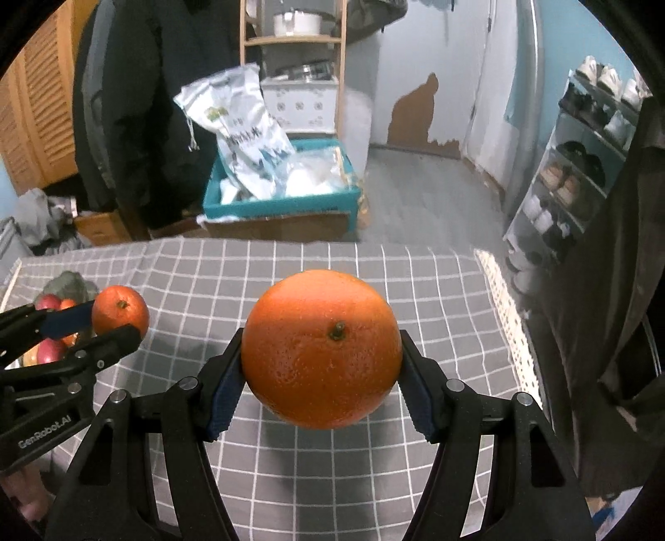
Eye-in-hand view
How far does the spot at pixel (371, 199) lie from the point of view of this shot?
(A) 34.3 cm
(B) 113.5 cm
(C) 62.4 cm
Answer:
(B)
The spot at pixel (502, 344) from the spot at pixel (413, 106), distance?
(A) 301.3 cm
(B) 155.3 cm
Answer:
(B)
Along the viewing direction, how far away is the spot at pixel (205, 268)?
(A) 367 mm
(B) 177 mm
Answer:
(A)
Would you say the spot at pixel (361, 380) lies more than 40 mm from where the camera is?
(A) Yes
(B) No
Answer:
(A)
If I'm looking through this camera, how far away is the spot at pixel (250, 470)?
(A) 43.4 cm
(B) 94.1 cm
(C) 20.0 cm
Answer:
(C)
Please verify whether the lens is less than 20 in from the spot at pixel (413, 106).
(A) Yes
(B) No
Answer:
(B)
